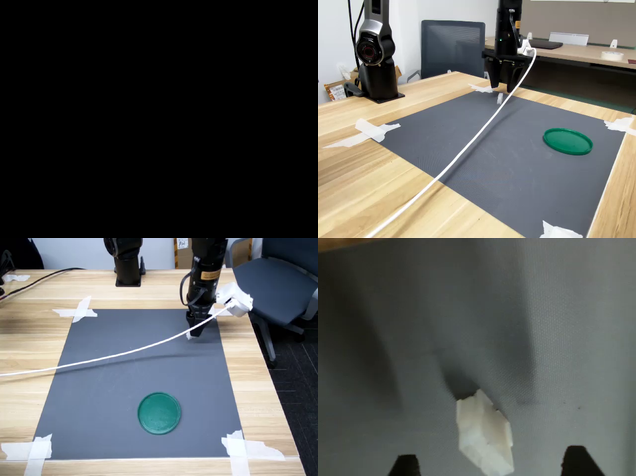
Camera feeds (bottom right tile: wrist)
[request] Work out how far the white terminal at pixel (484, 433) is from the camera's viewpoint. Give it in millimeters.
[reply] That's 113 mm.
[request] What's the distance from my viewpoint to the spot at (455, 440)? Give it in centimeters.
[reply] 14 cm from the camera.
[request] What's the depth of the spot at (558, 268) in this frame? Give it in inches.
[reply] It's about 4 in away.
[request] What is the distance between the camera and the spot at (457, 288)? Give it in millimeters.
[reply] Around 100 mm.
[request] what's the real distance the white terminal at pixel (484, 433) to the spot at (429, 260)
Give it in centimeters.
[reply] The distance is about 6 cm.
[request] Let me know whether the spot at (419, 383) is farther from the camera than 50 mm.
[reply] Yep.
